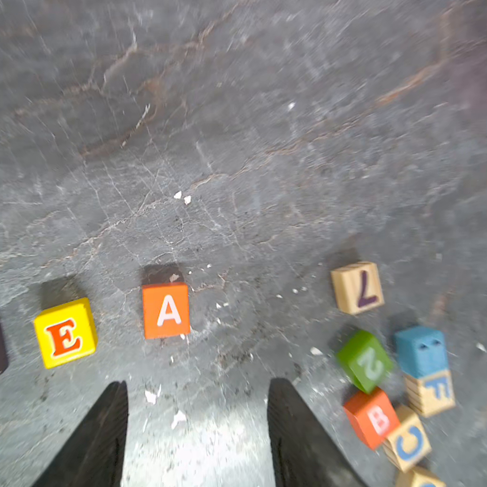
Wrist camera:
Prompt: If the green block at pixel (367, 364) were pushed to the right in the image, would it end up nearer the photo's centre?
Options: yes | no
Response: no

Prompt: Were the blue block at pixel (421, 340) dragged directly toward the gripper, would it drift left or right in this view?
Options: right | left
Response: left

